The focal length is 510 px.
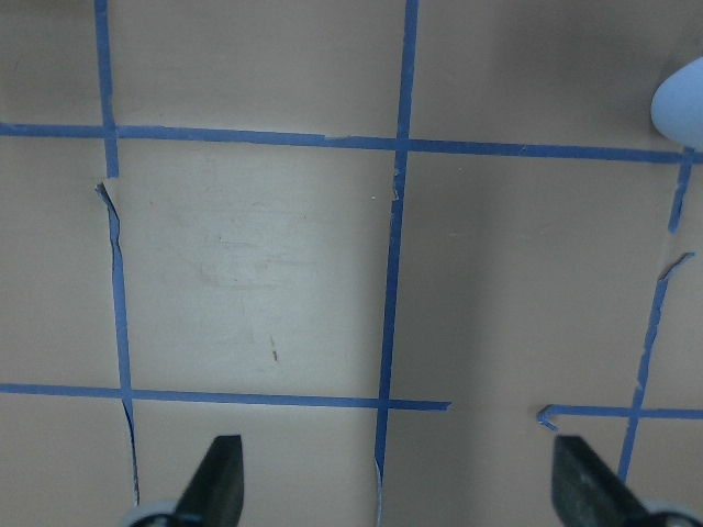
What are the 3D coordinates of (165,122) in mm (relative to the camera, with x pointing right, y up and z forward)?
(-157, 116, 418)

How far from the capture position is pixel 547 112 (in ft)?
1.372

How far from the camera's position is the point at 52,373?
47.3cm

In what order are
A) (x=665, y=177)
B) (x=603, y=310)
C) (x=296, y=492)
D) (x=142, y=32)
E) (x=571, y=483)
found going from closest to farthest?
1. (x=571, y=483)
2. (x=142, y=32)
3. (x=665, y=177)
4. (x=603, y=310)
5. (x=296, y=492)

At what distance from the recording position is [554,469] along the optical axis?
14.5 centimetres

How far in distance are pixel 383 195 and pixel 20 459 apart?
17.21 inches

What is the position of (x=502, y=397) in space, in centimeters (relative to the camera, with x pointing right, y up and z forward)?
(13.8, -12.8, 48.1)

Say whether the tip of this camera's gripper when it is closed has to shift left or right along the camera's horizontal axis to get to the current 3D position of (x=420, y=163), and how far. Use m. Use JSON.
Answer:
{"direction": "right", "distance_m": 0.042}

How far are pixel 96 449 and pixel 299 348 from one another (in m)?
0.227

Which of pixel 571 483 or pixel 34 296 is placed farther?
pixel 34 296

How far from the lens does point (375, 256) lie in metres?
0.447

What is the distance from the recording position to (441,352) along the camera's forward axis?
1.542ft

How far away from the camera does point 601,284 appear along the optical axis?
0.454 metres

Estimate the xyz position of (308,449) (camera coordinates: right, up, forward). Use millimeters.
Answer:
(-47, -182, 494)

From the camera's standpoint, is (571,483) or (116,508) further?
(116,508)

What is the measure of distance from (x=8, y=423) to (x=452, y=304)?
0.437 m

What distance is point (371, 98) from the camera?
41.5cm

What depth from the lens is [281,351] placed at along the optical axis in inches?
18.46

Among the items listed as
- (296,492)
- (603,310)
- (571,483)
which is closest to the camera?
(571,483)

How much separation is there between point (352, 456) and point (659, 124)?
0.400m

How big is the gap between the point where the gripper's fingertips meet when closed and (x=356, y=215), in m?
0.295

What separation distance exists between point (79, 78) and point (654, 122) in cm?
47.0

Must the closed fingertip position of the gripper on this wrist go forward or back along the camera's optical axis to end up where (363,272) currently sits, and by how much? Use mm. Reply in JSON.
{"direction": "forward", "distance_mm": 290}

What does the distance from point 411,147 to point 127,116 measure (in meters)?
0.235

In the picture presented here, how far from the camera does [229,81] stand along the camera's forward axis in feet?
1.348

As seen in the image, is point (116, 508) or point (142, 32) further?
point (116, 508)

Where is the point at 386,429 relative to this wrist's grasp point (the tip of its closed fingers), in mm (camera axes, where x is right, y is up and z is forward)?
(17, -103, 329)
